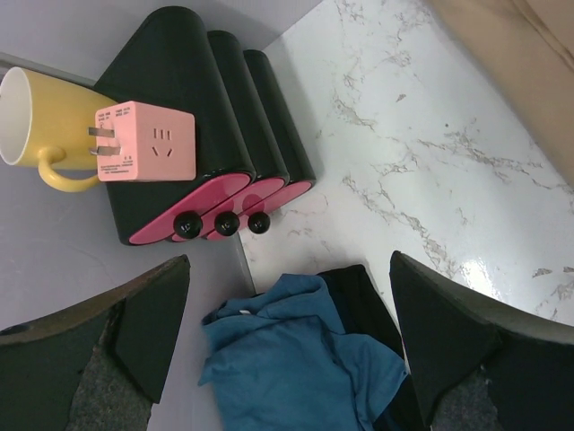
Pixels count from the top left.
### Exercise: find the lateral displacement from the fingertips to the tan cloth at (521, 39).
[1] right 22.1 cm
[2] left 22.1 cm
[1]

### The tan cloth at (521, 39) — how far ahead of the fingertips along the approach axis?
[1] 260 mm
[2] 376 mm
[1]

